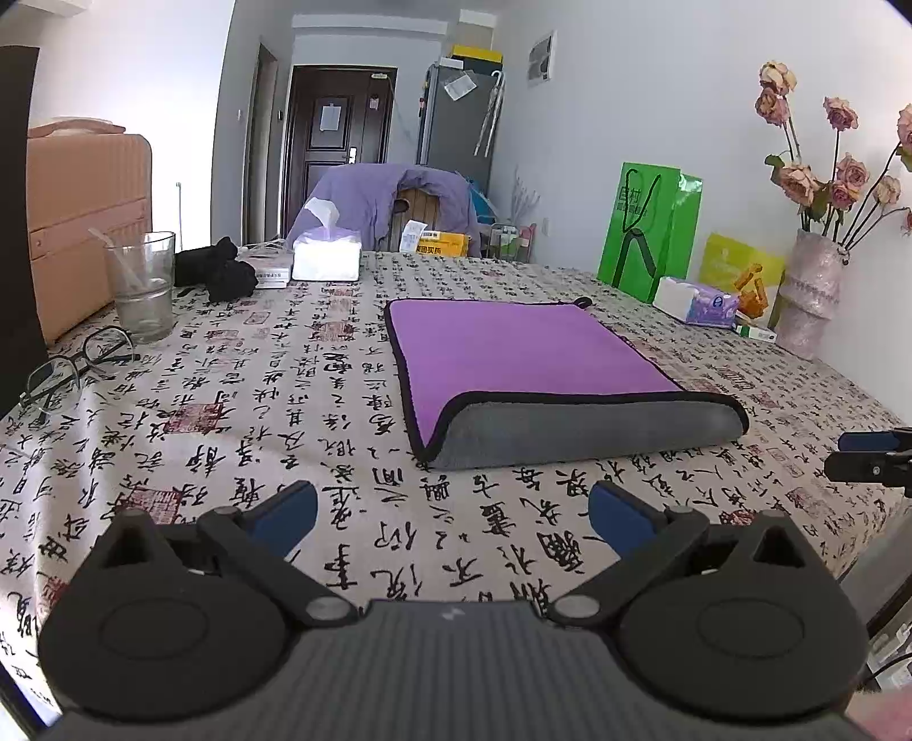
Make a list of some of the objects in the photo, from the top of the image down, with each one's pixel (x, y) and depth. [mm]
gray refrigerator: [450, 130], 2899 mm
green paper bag: [654, 216], 716 mm
yellow bag: [434, 243], 1027 mm
white tissue pack: [329, 252], 590 mm
yellow bag: [730, 265], 791 mm
black cloth: [216, 267], 499 mm
clear drinking glass: [141, 275], 337 mm
purple tissue pack: [698, 304], 644 mm
purple mat: [451, 349], 426 mm

